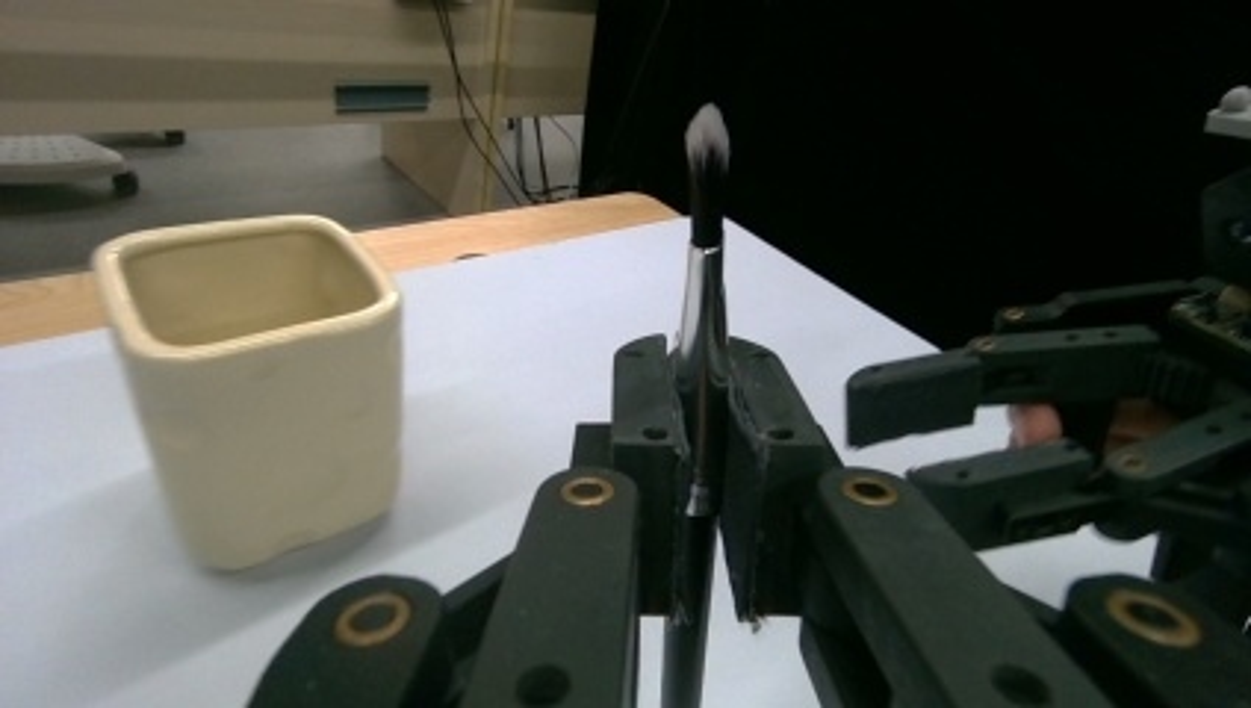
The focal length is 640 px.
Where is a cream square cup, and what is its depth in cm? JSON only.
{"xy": [255, 387], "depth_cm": 19.2}
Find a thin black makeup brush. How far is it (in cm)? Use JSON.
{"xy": [703, 252], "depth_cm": 9.2}
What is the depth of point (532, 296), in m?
0.443
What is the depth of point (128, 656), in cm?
21.1
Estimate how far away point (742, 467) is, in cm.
8.5
